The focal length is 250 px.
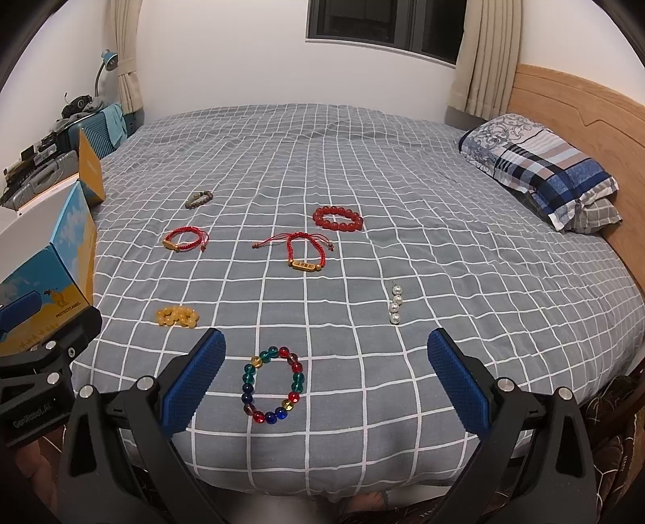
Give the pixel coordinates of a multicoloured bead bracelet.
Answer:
(273, 384)

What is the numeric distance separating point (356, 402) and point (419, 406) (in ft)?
0.188

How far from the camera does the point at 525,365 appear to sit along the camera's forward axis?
8.27 inches

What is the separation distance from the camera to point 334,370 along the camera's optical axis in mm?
215

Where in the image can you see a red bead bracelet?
[337, 219]

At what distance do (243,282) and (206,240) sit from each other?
0.107 metres

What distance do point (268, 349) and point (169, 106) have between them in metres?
1.479

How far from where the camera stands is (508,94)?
833 millimetres

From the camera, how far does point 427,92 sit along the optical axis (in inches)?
40.30

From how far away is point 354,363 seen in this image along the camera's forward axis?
0.223m

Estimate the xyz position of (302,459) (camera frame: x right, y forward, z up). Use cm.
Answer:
(-2.2, 15.3, -15.7)

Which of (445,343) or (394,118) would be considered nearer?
(445,343)

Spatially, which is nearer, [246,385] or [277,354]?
[246,385]

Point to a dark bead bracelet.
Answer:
(199, 199)

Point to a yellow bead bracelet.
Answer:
[177,317]

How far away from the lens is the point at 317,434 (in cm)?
17.0

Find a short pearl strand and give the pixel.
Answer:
(395, 304)

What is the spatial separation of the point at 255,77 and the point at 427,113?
0.923m

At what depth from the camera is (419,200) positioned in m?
0.486

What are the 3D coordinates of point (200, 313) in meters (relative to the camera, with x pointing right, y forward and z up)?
(-0.145, 0.247, -0.057)

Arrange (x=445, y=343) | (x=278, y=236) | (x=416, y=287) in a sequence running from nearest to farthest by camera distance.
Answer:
(x=445, y=343)
(x=416, y=287)
(x=278, y=236)

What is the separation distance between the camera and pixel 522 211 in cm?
53.1
